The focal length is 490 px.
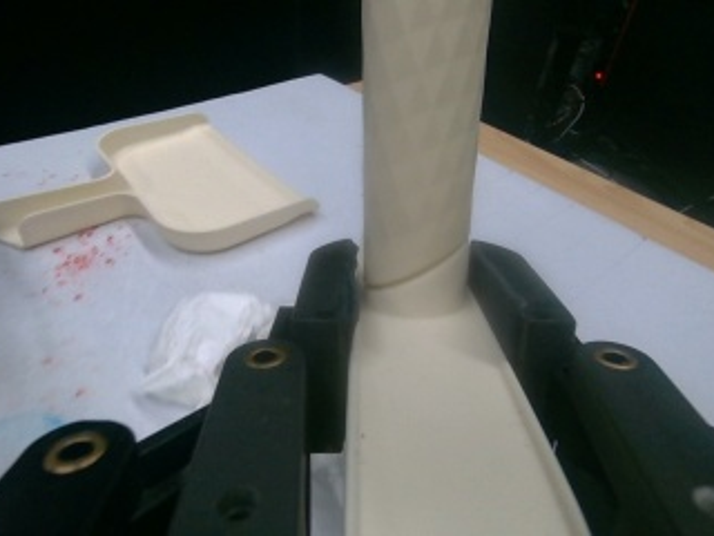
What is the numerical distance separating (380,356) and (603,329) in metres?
0.24

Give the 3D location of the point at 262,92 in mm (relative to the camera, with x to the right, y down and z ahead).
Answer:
(-100, -185, 515)

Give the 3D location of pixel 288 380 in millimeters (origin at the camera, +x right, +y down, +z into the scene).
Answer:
(-9, 16, 67)

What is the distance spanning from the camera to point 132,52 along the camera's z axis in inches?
28.84

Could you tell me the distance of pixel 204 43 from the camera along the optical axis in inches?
32.66

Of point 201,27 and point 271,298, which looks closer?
point 271,298

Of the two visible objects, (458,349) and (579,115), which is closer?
(458,349)

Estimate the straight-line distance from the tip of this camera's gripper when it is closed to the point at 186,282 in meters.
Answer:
0.21

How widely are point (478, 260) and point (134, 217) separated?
0.30m

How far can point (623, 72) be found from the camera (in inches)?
64.54

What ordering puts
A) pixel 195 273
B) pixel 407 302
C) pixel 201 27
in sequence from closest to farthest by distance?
pixel 407 302
pixel 195 273
pixel 201 27

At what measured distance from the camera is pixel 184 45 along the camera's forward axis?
0.80 m

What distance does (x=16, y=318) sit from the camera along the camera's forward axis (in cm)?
26.3

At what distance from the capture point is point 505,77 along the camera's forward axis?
4.936 feet

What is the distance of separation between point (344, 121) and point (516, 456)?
0.44 m

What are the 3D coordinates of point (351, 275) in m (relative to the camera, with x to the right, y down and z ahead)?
(-0.001, 0.002, 0.095)

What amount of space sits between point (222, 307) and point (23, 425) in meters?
0.10

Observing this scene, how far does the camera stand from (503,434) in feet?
0.23

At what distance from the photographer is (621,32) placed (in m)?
1.62

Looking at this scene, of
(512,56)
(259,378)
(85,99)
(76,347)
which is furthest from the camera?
(512,56)

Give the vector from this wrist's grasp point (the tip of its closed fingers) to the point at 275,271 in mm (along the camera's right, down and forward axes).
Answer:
(-62, -4, 189)

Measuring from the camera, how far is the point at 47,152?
40.0 cm

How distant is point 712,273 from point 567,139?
1594mm

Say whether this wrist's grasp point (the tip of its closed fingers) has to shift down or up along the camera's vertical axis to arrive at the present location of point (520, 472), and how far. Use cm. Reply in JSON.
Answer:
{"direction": "down", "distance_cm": 2.1}

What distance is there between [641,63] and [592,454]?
1.90 metres

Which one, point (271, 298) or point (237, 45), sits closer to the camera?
point (271, 298)

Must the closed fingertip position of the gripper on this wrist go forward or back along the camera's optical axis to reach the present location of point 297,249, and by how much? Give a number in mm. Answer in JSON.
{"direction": "forward", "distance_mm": 207}
